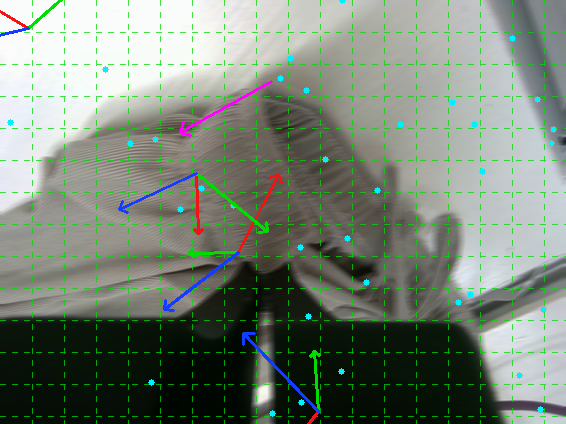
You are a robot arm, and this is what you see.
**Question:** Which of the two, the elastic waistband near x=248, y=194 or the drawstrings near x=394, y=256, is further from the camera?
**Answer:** The drawstrings

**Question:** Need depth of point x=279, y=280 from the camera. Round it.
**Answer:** Approx. 11cm

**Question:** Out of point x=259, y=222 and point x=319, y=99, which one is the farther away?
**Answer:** Point x=319, y=99

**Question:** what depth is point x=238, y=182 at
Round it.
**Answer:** Approx. 13cm

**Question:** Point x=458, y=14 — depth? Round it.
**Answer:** Approx. 13cm

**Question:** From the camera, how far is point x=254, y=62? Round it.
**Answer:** Approx. 14cm

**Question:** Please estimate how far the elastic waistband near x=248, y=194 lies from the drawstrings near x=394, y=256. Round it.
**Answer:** Approx. 9cm

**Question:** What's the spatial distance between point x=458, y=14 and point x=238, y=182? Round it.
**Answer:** Approx. 11cm

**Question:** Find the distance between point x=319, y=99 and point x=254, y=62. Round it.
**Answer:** Approx. 3cm

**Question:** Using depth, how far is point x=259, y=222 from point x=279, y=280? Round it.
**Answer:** Approx. 3cm

